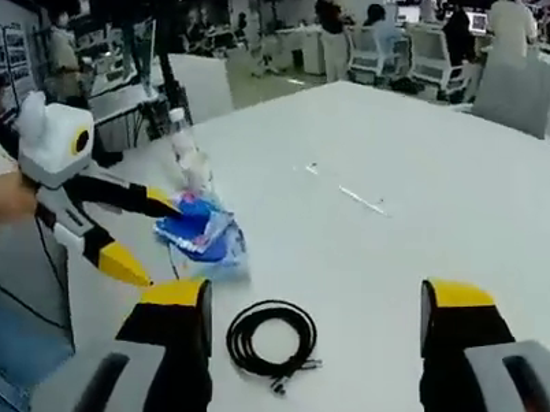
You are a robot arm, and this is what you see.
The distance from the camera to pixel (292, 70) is 180.7 in.
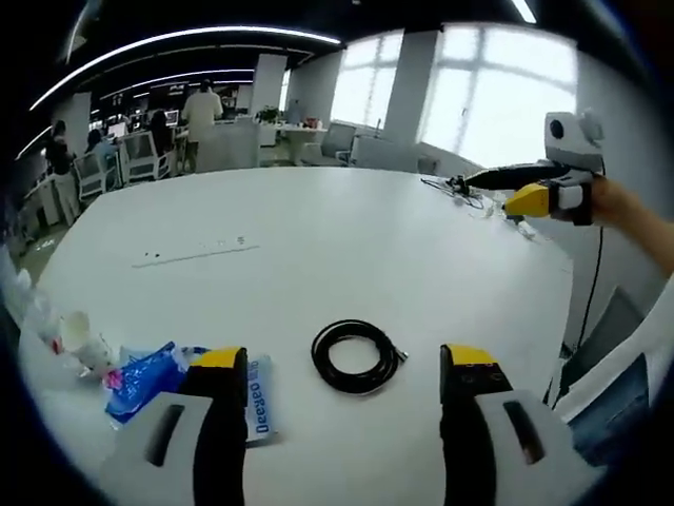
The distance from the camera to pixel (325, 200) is 27.2 in.
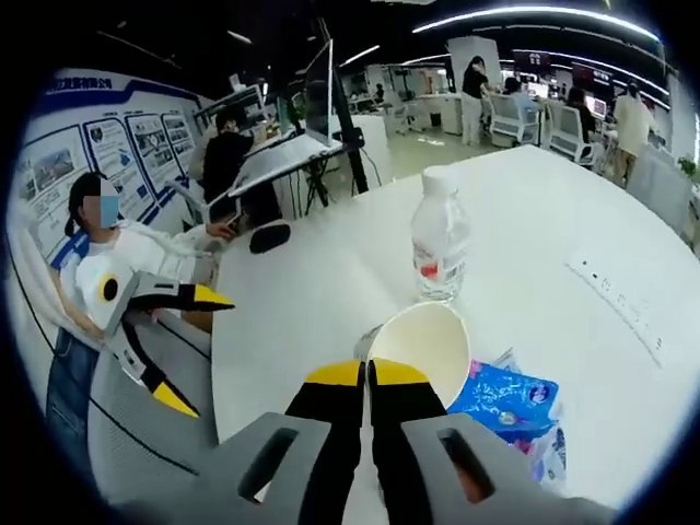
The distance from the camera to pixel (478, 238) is 14.3 in.
